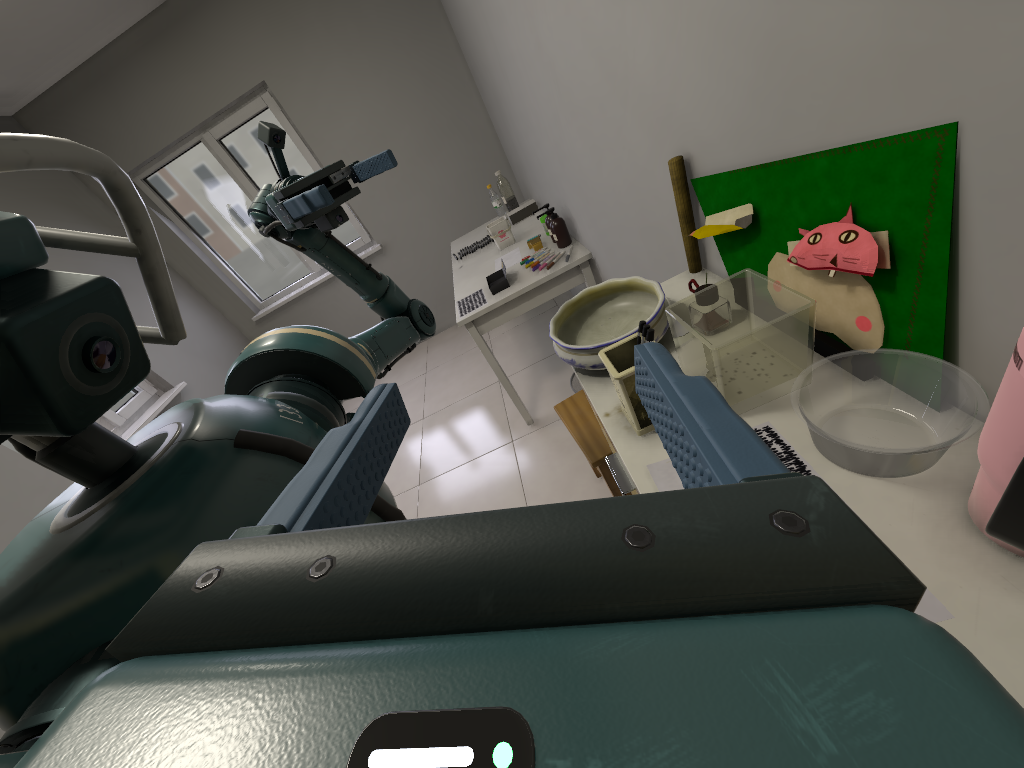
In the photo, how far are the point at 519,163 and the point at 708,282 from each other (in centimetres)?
215.4

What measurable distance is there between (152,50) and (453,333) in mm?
2559

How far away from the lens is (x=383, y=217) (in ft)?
9.913

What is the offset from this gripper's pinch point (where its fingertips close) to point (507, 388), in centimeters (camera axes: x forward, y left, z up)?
(182.4, 2.5, -2.3)

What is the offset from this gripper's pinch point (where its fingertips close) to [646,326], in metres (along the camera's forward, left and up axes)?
(0.298, -0.157, 0.068)

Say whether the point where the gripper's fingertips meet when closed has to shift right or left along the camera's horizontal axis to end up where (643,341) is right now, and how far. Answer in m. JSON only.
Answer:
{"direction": "right", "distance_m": 0.157}

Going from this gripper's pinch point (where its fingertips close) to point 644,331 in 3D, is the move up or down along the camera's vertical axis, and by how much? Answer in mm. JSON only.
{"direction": "up", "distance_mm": 63}

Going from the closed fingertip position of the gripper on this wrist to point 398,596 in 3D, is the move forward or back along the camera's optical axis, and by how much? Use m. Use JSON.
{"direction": "back", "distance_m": 0.098}

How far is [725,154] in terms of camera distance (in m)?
0.524

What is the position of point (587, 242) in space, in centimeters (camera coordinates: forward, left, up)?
(161.7, -31.9, 59.9)

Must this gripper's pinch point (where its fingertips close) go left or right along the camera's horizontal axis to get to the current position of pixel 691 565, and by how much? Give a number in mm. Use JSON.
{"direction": "right", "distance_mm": 23}

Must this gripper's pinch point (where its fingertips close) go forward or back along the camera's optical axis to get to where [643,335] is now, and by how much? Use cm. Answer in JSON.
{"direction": "forward", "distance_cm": 30.4}

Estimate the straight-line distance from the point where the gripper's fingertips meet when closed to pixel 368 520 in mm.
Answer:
269

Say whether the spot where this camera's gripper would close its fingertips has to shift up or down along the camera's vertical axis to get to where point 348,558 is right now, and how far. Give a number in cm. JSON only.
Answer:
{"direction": "down", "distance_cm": 2.8}

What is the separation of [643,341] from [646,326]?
0.019m

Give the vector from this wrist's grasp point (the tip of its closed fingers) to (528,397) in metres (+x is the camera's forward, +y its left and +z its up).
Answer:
(2.178, -0.099, -0.082)

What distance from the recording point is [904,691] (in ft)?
0.117

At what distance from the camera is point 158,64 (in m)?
2.358

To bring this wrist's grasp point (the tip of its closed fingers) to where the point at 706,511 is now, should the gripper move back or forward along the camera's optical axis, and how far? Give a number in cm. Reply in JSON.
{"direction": "back", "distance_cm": 9.5}

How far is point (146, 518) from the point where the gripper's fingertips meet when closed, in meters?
0.274
